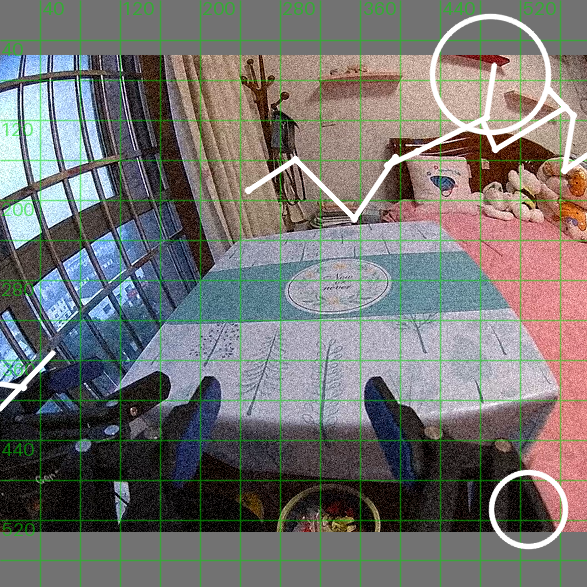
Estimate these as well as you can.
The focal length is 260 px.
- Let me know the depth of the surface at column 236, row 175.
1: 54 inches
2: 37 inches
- 2
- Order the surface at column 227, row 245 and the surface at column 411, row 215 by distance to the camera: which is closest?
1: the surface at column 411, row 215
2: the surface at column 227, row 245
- 2
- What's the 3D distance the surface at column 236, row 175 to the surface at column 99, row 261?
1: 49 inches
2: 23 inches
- 2
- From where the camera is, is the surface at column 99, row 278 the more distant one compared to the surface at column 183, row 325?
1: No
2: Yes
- 2
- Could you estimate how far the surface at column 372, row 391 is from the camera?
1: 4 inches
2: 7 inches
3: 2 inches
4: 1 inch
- 1
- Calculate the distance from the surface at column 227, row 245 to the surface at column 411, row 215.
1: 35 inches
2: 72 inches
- 1
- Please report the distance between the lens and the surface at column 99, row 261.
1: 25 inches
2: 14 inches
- 1
